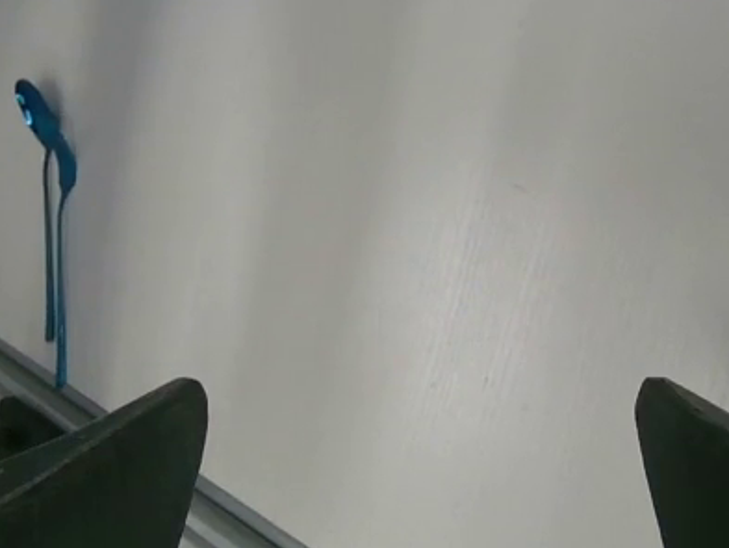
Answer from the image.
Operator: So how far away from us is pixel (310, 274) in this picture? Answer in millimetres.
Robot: That's 431 mm.
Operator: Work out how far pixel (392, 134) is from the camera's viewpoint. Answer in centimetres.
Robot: Roughly 39.1 cm from the viewpoint.
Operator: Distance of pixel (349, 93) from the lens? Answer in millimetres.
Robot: It's 410 mm away.
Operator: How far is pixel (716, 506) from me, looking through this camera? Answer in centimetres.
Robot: I'd estimate 10.3 cm.
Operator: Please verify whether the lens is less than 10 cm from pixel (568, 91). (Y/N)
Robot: N
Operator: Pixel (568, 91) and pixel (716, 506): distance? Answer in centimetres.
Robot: Just about 25.5 cm.
